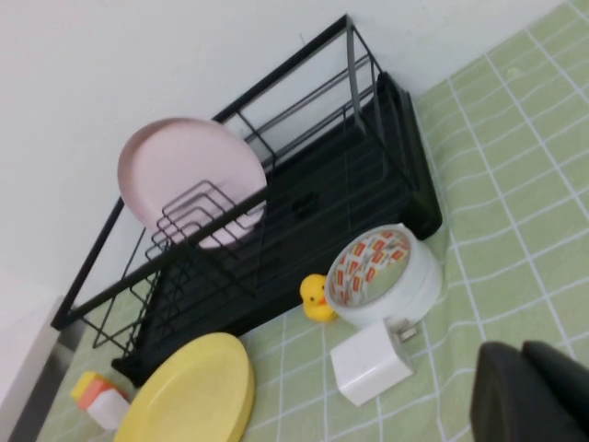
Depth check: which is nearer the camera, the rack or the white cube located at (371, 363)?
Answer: white cube
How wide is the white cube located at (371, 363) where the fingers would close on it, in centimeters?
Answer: 5.2
